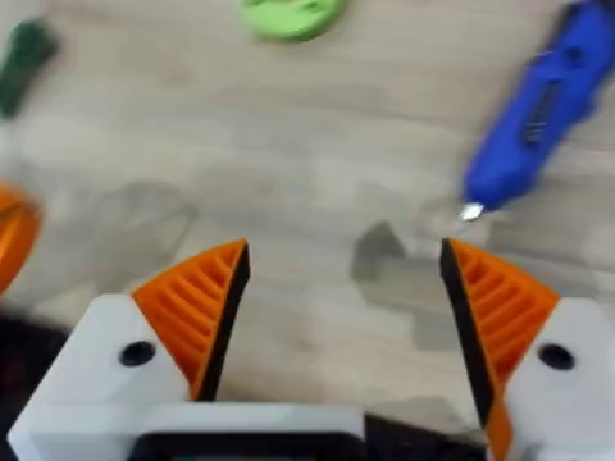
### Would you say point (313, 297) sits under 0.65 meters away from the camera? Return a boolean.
True

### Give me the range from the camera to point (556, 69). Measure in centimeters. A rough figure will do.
31 centimeters.

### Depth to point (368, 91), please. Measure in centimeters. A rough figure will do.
39 centimeters.

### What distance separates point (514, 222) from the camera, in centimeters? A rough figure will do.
36 centimeters.

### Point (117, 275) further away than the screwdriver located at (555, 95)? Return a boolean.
True

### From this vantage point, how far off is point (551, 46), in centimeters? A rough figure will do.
31 centimeters.

